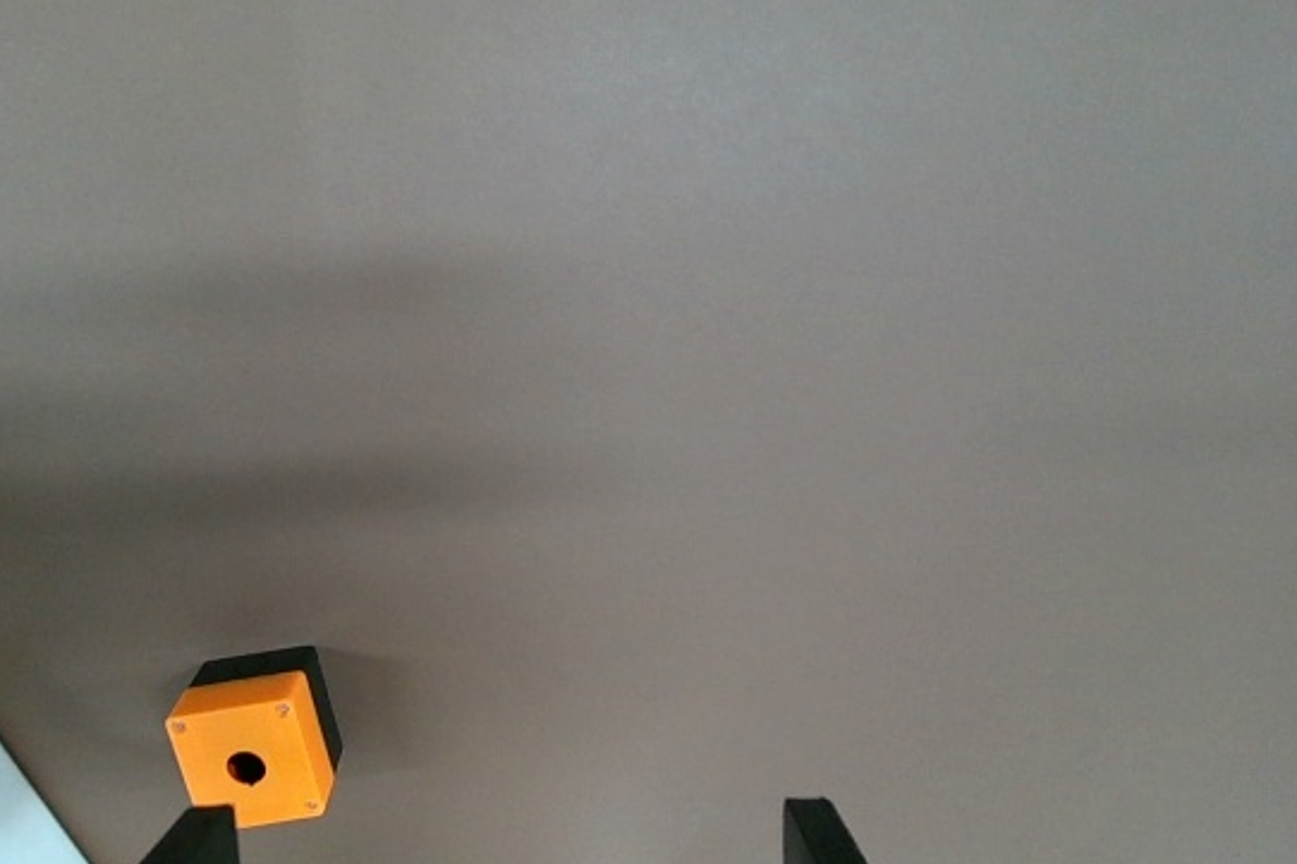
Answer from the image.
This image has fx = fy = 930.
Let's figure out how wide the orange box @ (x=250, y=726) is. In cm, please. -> About 9.2 centimetres.
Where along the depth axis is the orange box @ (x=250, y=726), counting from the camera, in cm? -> About 51.2 centimetres.
